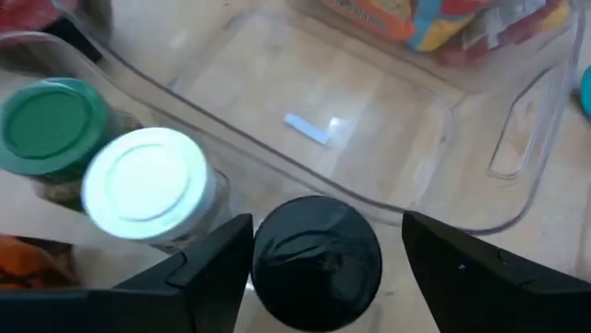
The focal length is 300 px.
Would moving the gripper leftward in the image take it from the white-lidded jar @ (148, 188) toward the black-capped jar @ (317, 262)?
no
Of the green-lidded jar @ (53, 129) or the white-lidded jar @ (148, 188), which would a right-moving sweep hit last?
the white-lidded jar
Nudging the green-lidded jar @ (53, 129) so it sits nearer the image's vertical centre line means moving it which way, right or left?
right
